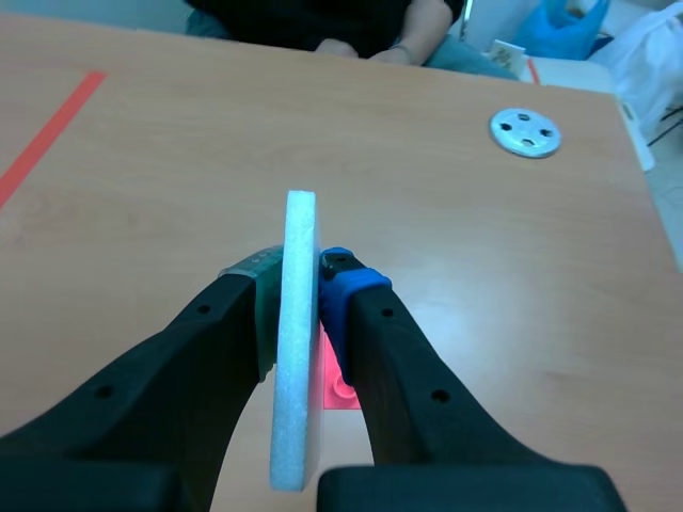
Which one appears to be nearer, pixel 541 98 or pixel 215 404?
pixel 215 404

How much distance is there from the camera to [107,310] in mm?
307

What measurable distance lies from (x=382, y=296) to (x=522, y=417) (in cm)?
24.6

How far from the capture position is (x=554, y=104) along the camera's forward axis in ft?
1.566

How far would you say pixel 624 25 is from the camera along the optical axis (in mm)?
1432

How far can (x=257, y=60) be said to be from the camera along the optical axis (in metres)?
0.479

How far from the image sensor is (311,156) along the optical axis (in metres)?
0.405

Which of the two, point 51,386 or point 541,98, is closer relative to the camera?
point 51,386

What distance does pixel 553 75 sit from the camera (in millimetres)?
1358

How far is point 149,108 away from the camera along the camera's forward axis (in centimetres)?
42.8

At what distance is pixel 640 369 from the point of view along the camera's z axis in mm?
311

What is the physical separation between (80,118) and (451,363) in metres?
0.420

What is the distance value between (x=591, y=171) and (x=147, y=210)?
42.9cm

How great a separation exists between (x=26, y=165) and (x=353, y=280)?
16.18 inches

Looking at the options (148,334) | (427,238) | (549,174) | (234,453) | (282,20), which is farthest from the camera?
(282,20)

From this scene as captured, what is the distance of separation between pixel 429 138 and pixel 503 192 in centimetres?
9.4

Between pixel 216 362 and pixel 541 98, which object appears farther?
pixel 541 98

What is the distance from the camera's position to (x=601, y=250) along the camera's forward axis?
0.369 meters

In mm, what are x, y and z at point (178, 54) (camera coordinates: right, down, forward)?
(-195, -229, 475)

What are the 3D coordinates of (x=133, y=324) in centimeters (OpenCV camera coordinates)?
(-15.7, 5.2, 30.3)

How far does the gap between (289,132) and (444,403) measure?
1.289 ft

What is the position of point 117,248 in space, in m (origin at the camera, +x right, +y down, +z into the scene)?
(-0.187, -0.005, 0.336)

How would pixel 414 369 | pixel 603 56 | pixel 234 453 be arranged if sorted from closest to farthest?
pixel 414 369, pixel 234 453, pixel 603 56
